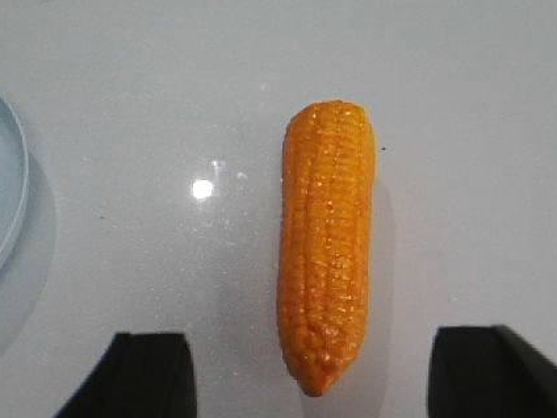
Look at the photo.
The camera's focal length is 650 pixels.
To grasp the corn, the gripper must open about 38mm.
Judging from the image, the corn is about 133mm long.
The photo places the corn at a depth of 271mm.
